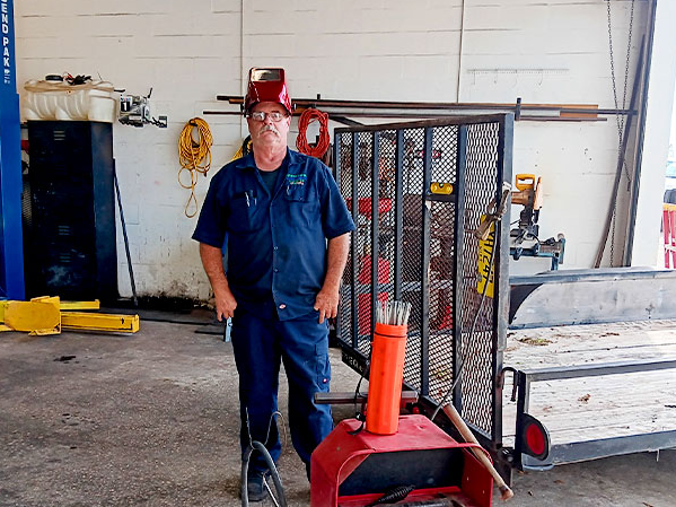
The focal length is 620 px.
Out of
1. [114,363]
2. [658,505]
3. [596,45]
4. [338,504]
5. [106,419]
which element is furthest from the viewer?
[596,45]

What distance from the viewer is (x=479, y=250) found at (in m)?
2.19

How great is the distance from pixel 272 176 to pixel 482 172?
2.68 feet

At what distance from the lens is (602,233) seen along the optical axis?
18.5 feet

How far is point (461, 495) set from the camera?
1.58 m

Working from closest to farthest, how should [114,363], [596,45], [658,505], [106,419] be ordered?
1. [658,505]
2. [106,419]
3. [114,363]
4. [596,45]

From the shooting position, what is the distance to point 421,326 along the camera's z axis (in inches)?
106

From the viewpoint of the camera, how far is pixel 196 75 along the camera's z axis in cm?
587

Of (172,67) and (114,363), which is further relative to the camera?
(172,67)

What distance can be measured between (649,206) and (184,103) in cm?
432

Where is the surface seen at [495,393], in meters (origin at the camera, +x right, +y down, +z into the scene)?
(0.53, 0.47, 2.12)

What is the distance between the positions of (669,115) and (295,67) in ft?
10.8

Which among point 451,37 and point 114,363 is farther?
point 451,37

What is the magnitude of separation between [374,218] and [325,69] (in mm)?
3039

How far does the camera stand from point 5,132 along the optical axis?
5208 mm

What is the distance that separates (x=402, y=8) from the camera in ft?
18.2

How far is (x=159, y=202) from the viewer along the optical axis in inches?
239

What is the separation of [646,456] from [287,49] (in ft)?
14.4

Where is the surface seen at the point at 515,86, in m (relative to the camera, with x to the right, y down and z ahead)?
(1.55, -1.47, 5.49)

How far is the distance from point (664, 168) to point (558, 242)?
51.0 inches

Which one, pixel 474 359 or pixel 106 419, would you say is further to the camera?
pixel 106 419

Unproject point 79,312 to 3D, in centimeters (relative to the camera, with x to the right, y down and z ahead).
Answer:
(-222, 50, 530)

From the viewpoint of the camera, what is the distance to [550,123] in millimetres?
5513
